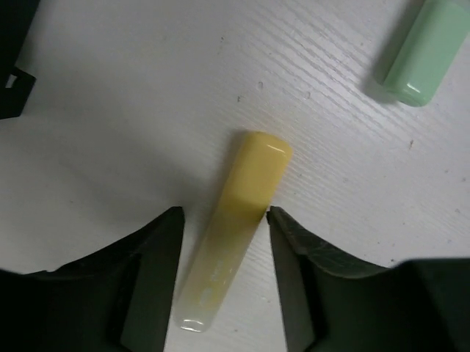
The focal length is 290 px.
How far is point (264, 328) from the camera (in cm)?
18.0
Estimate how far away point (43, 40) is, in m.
0.119
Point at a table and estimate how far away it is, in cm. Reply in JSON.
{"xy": [110, 110], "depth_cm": 13.1}
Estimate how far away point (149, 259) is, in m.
0.095
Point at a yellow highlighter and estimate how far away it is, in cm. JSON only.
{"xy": [233, 235], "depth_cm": 14.6}
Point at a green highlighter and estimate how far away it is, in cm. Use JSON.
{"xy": [418, 51], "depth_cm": 12.4}
